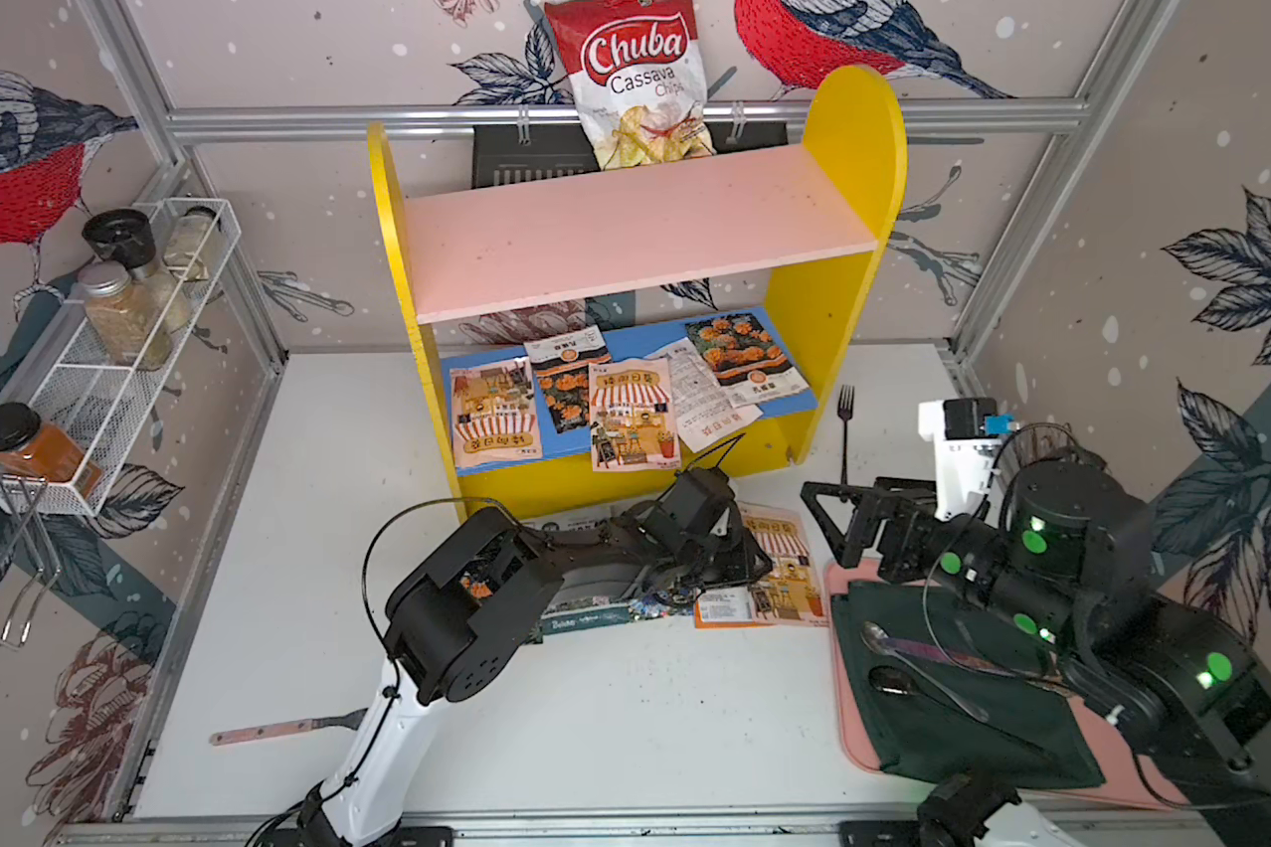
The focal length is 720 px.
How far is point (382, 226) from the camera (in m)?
0.643
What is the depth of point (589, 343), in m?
1.042
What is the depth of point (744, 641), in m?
0.907
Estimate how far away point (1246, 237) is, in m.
0.743
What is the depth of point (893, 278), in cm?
120.9
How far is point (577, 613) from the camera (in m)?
0.926
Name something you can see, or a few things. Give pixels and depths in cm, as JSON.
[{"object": "pink shop seed bag", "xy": [634, 427], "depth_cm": 94.1}, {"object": "small metal spoon", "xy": [885, 648], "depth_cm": 88.3}, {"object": "large shop seed bag", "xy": [496, 404], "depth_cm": 96.3}, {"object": "black fork", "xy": [846, 395], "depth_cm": 115.7}, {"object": "white text seed bag", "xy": [705, 417], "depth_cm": 94.7}]
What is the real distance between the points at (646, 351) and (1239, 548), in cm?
69.4
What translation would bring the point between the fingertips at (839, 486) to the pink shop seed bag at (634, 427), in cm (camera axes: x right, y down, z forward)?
-16.0, -4.3, 30.3
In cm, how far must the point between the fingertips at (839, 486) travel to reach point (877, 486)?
4.7
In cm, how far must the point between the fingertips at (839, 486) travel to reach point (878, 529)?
9.1
